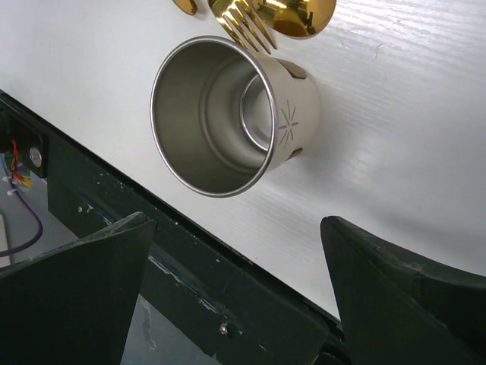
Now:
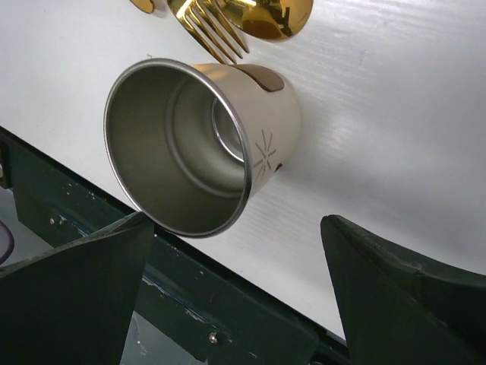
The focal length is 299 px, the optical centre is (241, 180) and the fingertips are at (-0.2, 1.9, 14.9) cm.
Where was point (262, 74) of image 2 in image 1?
[289, 64]
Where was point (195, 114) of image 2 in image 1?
[226, 100]
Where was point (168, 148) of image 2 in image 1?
[200, 126]
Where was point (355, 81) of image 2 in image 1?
[370, 73]
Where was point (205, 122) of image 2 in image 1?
[234, 110]
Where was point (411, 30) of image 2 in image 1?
[421, 27]
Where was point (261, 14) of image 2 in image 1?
[290, 15]
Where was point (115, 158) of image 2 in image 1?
[157, 128]
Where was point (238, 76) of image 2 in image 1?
[271, 60]
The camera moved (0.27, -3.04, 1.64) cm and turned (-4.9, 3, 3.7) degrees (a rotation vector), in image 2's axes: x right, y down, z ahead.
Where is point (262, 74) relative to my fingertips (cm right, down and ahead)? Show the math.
Same point in image 1: (289, 64)
Lens distortion: small
Without the rotation = (289, 64) rotated by (4.9, -3, -3.7) degrees = (266, 32)
Parallax in y = 32 - 74 = -42 px
Pixels from centre = 32 - 180 = -148 px
Depth = (focal length × move down - pixels from centre × move ahead) / parallax = (299 × (-3.04) - (-148) × 1.64) / (-42) = (-908.96 - (-242.72)) / (-42) = -666.24 / (-42) = 15.9 cm
Right of the camera = (x - centre x) × depth / focal length = (262 - 241) × 15.9 / 299 = 1.1 cm
Down from the camera = (y - centre y) × depth / focal length = (74 - 180) × 15.9 / 299 = -5.6 cm
Offset = (right, down, depth) - fingertips = (1.1, -5.6, 15.9) - (-0.2, 1.9, 14.9) = (1.3, -7.5, 1.0) cm
Between the fingers? no
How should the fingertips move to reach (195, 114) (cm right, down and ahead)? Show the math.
Same point in image 1: (226, 100)
Lens distortion: small
Without the rotation = (226, 100) rotated by (4.9, -3, -3.7) degrees = (203, 73)
Parallax in y = 73 - 114 = -41 px
Pixels from centre = 73 - 180 = -107 px
Depth = (focal length × move down - pixels from centre × move ahead) / parallax = (299 × (-3.04) - (-107) × 1.64) / (-41) = (-908.96 - (-175.48)) / (-41) = -733.48 / (-41) = 17.9 cm
Right of the camera = (x - centre x) × depth / focal length = (195 - 241) × 17.9 / 299 = -2.8 cm
Down from the camera = (y - centre y) × depth / focal length = (114 - 180) × 17.9 / 299 = -4.0 cm
Offset = (right, down, depth) - fingertips = (-2.8, -4.0, 17.9) - (-0.2, 1.9, 14.9) = (-2.6, -5.9, 3.0) cm
Between the fingers? no
